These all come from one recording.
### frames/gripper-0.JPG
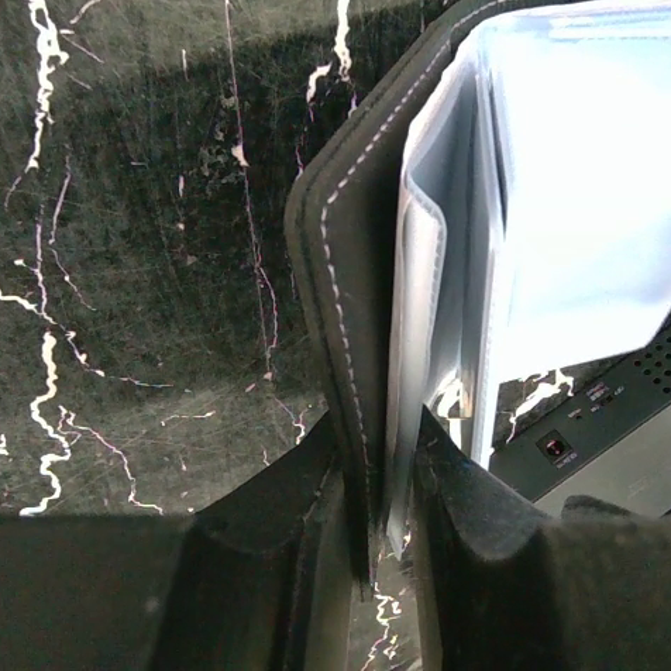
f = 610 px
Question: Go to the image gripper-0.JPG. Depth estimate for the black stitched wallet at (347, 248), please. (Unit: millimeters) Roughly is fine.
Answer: 83

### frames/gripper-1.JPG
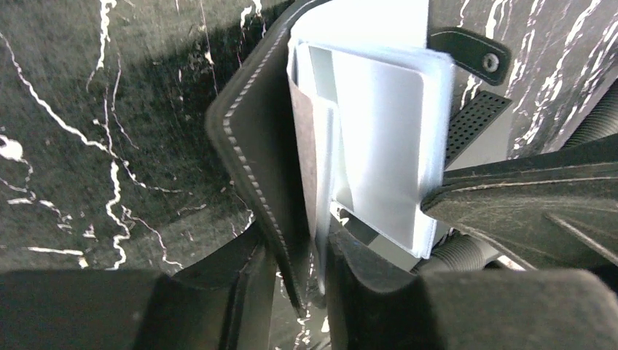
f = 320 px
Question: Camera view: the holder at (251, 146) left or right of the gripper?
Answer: left

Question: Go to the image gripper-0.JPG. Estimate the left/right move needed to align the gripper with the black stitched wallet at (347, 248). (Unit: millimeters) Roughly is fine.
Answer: left by 3

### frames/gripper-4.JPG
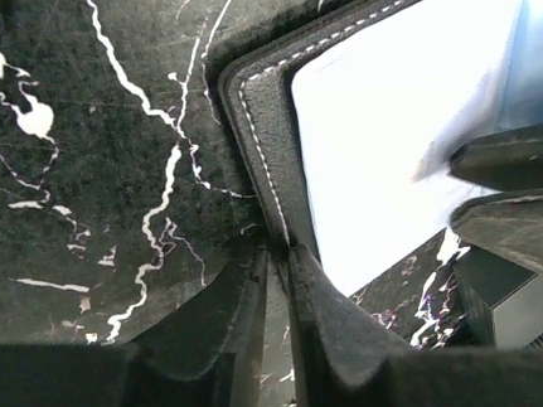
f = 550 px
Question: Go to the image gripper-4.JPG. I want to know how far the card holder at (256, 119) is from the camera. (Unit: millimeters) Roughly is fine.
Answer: 110

